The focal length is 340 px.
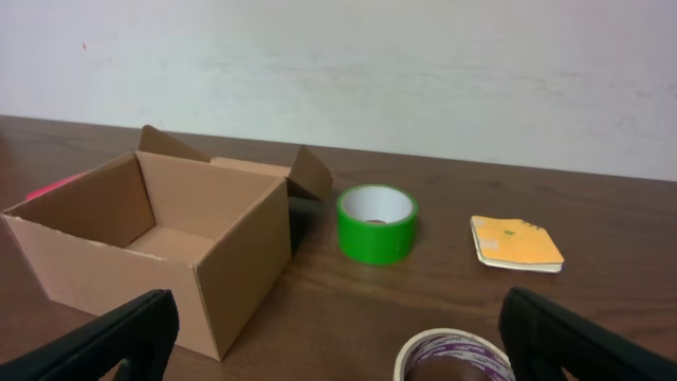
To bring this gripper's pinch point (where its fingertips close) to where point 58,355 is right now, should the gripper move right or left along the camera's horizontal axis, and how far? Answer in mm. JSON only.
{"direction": "left", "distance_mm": 48}

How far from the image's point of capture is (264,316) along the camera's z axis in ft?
1.00

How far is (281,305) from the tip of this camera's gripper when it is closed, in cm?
23.8

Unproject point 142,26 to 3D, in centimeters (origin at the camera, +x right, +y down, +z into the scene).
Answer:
(-35.9, -30.1, 63.2)

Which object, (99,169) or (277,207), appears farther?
(99,169)

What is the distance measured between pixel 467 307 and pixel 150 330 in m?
0.29

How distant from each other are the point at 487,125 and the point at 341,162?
0.802 ft

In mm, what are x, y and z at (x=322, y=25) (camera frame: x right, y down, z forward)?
(-21, -261, 548)

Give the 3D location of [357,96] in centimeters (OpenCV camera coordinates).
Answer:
(3.7, -15.7, 58.8)

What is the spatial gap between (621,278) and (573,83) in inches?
11.52

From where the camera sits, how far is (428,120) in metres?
0.57

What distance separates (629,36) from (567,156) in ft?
0.58

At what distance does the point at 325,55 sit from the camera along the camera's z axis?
57.0 cm

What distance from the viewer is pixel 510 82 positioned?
51.4 cm

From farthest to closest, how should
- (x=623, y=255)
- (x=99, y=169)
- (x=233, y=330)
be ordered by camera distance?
(x=623, y=255)
(x=99, y=169)
(x=233, y=330)

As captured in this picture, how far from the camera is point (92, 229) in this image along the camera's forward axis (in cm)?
33.9

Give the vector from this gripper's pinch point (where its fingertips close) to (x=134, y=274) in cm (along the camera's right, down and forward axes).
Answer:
(-13.6, 2.3, 13.6)

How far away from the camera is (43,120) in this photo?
785mm

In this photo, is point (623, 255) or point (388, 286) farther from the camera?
point (623, 255)

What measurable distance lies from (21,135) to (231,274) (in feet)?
2.42

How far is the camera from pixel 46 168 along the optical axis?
0.56 metres

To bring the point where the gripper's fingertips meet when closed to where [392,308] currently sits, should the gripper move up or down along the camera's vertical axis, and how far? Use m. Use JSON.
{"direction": "down", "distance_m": 0.074}

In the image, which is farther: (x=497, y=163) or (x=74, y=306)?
(x=497, y=163)

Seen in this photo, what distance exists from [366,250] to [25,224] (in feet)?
0.94

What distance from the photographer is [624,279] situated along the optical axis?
0.34 metres

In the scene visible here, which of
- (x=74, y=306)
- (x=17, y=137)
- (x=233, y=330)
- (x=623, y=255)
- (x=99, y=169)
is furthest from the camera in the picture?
(x=17, y=137)

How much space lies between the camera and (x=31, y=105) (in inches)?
31.64
